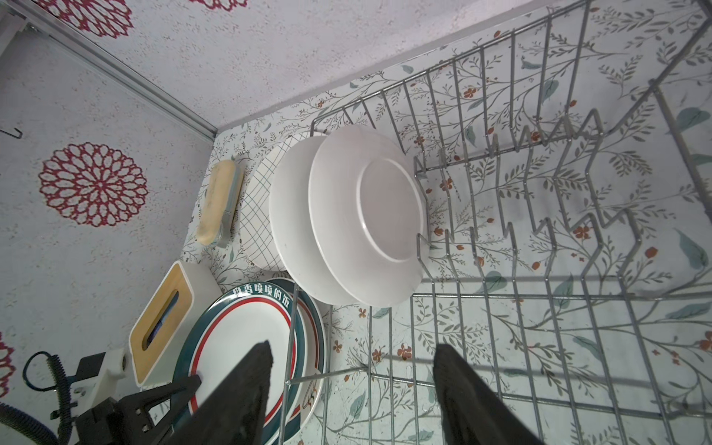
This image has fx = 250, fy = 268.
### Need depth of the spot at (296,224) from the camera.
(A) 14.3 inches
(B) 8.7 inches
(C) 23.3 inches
B

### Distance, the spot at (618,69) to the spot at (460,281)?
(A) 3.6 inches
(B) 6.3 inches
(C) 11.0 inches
C

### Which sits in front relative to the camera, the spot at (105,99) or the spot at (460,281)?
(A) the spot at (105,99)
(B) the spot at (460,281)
B

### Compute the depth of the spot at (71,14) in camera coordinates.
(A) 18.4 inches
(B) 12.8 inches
A

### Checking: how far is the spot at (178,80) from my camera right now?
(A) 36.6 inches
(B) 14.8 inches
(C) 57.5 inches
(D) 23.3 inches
D

